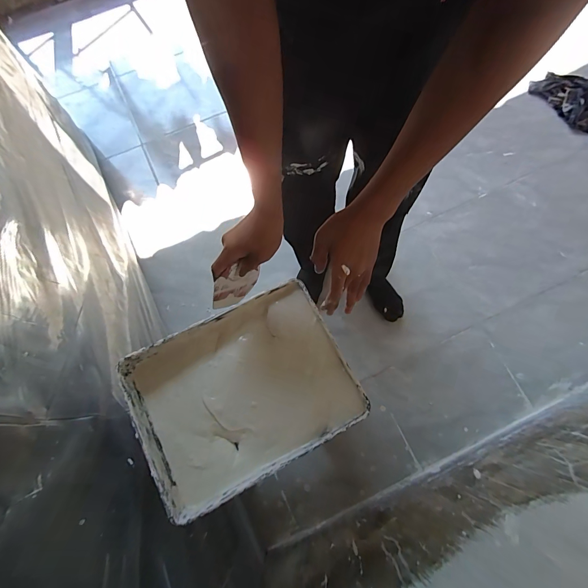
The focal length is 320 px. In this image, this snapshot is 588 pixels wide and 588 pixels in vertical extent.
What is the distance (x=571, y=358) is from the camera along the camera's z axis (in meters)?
1.021

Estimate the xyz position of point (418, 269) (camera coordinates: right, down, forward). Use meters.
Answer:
(0.425, -0.084, 1.103)

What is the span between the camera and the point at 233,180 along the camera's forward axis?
1.269 metres

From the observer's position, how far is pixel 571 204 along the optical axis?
1.180 meters

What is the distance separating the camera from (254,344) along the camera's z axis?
1.934 ft

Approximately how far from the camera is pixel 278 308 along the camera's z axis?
595mm

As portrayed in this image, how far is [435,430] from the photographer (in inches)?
38.41

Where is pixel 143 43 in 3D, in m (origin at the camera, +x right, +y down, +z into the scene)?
(-0.694, -1.160, 1.490)

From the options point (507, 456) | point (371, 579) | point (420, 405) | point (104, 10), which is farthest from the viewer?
point (104, 10)

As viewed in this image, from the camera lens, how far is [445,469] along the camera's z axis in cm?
88.3

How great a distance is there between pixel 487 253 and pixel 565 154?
1.834 ft

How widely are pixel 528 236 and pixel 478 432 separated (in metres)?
0.693

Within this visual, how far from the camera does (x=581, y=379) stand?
982 millimetres

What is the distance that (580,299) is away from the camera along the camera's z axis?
1130mm

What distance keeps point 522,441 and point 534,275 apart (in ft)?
1.834

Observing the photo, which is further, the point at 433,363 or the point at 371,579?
the point at 433,363

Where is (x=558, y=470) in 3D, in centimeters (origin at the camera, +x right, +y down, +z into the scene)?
(53.8, 35.8, 65.4)

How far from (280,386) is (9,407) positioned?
1.200ft

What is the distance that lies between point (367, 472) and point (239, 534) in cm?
39.2

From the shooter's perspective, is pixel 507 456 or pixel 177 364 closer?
pixel 177 364

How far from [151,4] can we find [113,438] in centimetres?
183.4

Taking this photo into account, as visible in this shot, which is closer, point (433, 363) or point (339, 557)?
point (339, 557)

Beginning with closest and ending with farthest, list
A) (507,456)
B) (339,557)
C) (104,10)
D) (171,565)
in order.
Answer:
(171,565) → (339,557) → (507,456) → (104,10)
